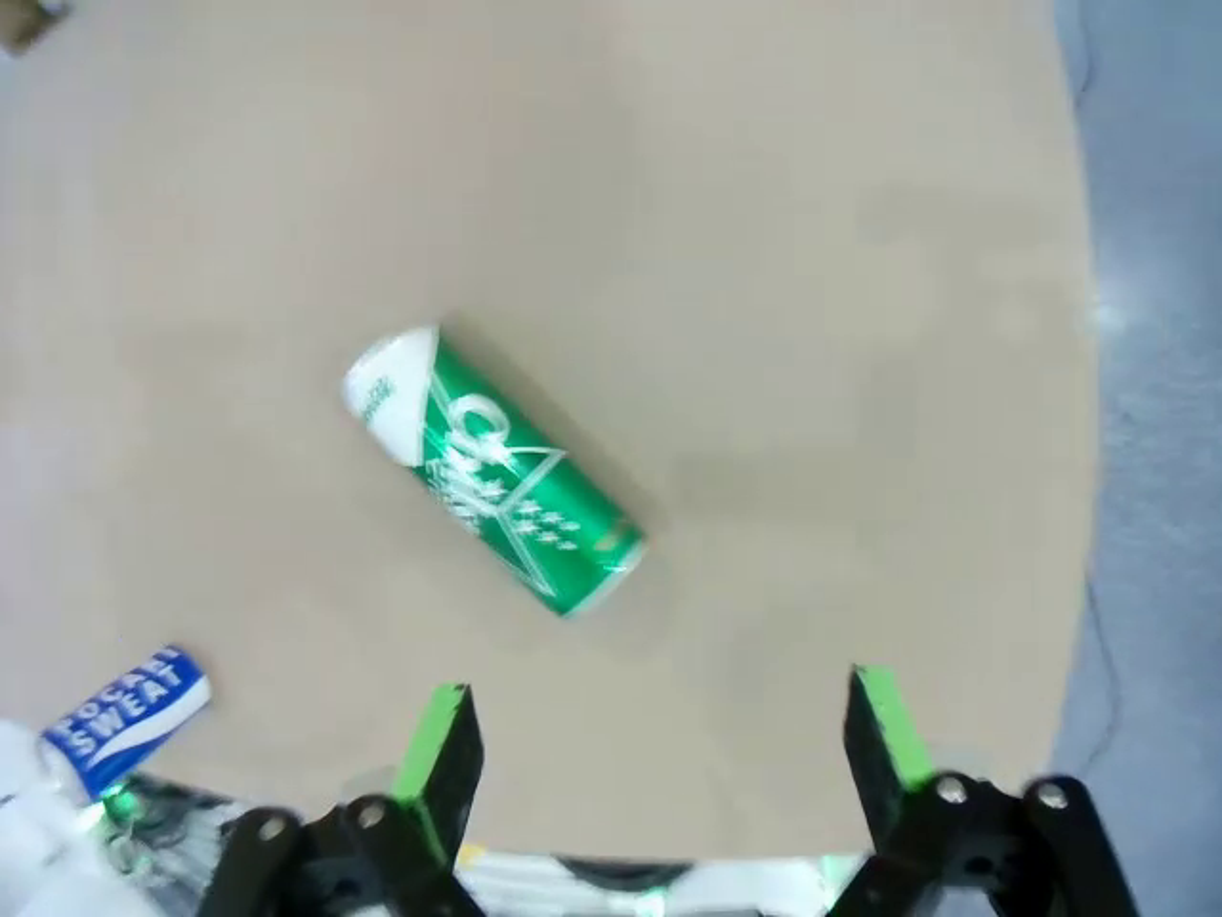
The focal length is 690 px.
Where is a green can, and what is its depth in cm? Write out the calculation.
Location: (503, 478)
Edges: (370, 350), (614, 586)
Span in pixels = sqrt((614 - 370)^2 + (586 - 350)^2) = 339 px
True span ≈ 12.6 cm
Distance = focal length * true span / span in pixels = 690 * 12.6 / 339 = 25.6 cm
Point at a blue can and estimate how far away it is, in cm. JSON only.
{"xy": [104, 740], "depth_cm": 29.2}
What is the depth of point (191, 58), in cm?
26.3
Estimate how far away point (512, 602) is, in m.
0.31
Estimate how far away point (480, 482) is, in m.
0.24
